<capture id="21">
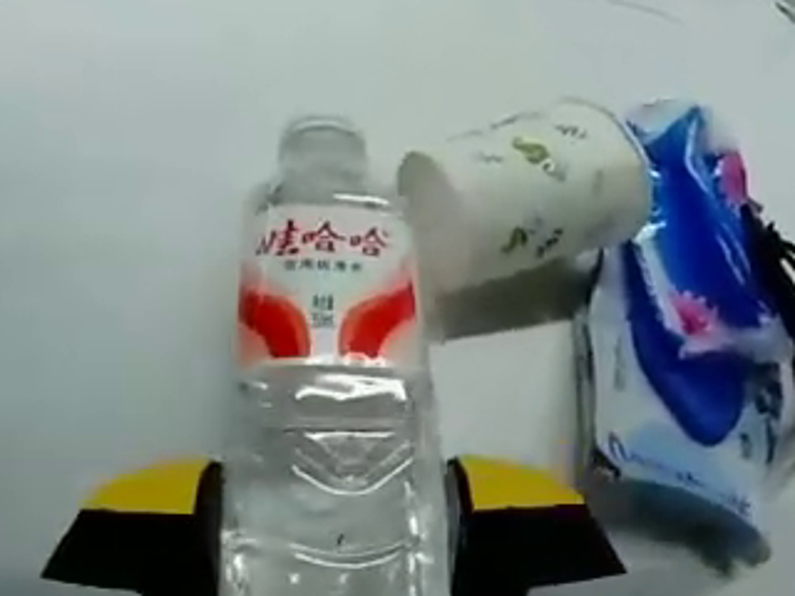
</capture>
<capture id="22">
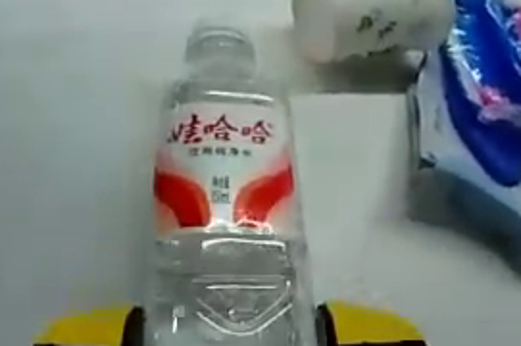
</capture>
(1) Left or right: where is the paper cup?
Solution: right
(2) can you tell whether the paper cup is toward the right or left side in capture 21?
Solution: right
